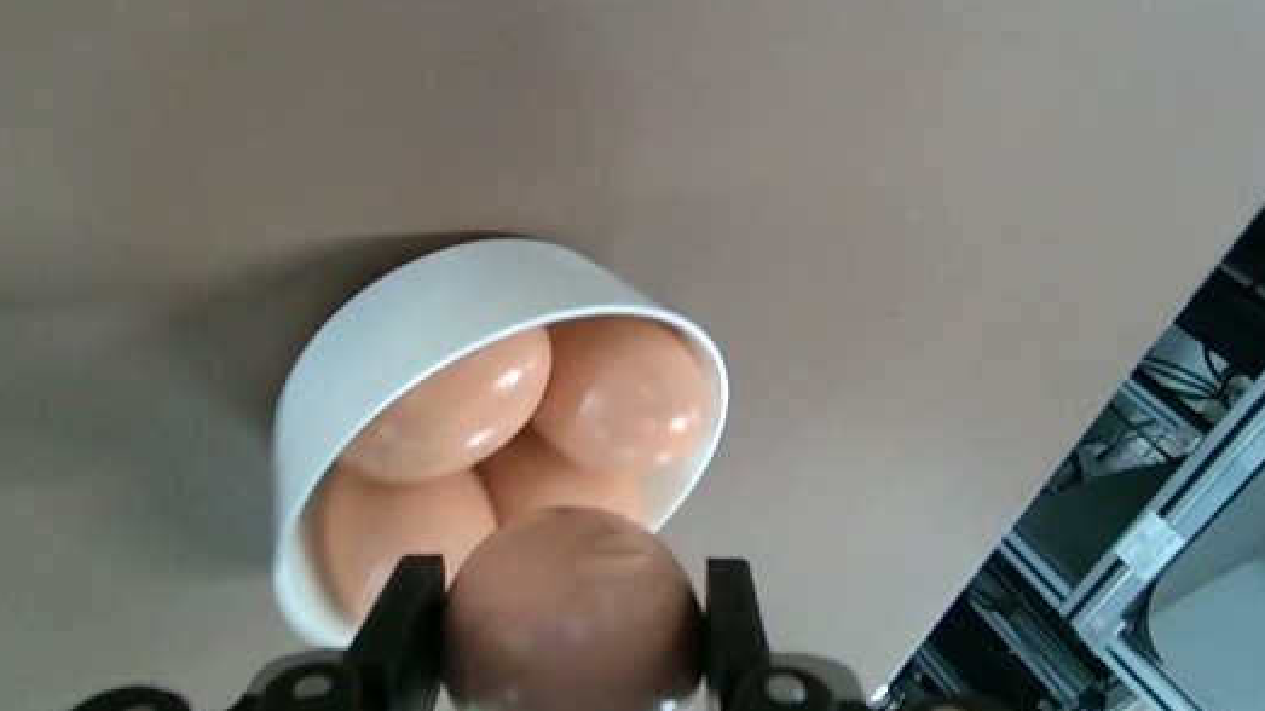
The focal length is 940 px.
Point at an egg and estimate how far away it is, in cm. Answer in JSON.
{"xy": [458, 414], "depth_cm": 20.2}
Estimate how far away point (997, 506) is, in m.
0.576
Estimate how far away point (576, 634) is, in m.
0.134
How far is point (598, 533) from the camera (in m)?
0.148
